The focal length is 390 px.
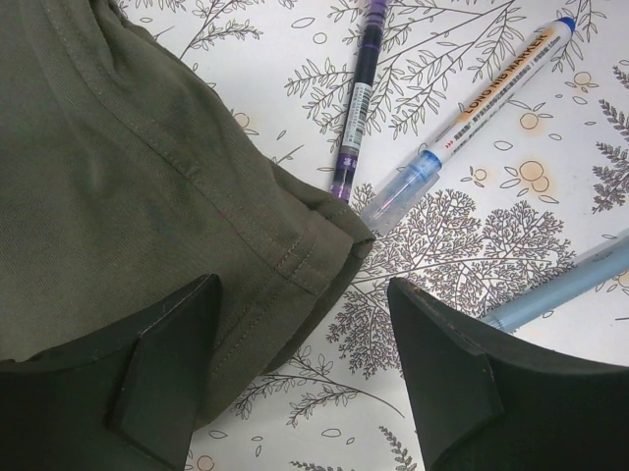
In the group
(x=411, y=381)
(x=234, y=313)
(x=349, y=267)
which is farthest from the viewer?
(x=349, y=267)

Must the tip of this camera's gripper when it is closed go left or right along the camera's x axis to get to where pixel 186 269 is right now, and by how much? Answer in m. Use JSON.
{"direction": "left", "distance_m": 0.044}

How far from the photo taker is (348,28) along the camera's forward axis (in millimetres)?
184

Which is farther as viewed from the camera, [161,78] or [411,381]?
[161,78]

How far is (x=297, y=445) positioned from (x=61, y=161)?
0.16 meters

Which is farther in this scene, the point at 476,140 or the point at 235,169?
the point at 476,140

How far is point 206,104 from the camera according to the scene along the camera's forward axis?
0.490ft

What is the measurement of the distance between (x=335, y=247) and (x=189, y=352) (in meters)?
0.06

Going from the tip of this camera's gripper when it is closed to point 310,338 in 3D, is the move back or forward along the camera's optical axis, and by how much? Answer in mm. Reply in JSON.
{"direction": "forward", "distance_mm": 27}

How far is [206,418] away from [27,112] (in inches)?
5.53

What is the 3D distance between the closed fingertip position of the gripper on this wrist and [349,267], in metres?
0.03

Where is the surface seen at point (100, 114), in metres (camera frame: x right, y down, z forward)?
(-0.075, -0.045, 0.138)

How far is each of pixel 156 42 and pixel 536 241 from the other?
7.63 inches

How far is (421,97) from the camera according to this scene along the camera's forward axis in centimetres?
18.3

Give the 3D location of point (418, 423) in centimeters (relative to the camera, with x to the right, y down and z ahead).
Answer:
(3.3, 5.5, 11.3)

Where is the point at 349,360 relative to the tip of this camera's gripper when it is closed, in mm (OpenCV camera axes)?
(21, 38, 26)

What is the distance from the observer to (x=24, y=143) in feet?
0.51

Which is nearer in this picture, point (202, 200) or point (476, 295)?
point (202, 200)

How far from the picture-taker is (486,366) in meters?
0.07

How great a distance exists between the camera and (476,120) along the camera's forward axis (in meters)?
0.17

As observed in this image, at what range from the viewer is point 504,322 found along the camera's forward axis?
0.17m

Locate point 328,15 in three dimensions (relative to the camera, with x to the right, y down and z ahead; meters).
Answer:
(0.011, -0.108, 0.185)

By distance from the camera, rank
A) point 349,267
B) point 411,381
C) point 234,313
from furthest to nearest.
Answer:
point 349,267 → point 234,313 → point 411,381

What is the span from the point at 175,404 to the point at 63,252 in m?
0.08

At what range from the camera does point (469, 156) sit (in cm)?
18.1

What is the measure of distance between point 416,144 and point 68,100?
0.475 feet

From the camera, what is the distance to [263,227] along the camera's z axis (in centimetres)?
14.0
